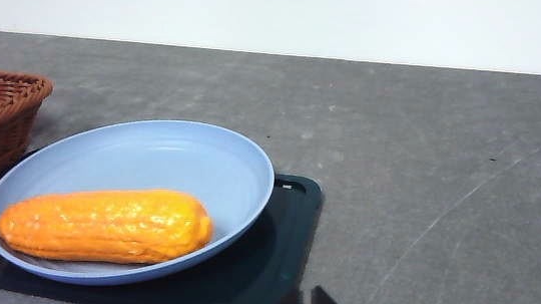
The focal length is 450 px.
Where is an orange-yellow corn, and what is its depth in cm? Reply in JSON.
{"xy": [102, 226], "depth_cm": 27.8}
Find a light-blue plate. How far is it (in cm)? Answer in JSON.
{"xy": [167, 158], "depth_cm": 41.0}
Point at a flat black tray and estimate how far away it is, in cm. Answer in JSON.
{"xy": [267, 268], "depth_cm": 30.4}
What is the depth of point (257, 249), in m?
0.32
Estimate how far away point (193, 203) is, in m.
0.29
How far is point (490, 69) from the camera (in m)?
0.69
